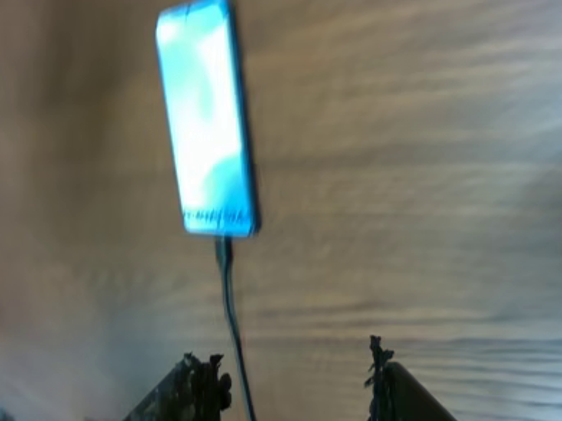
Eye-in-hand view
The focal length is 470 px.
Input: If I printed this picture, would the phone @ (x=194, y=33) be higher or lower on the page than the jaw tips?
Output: Higher.
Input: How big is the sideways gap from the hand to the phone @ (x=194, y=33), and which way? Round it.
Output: Left by 3 inches.
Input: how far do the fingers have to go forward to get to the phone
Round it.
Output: Around 10 inches.
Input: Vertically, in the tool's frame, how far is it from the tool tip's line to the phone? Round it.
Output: Up by 2 inches.
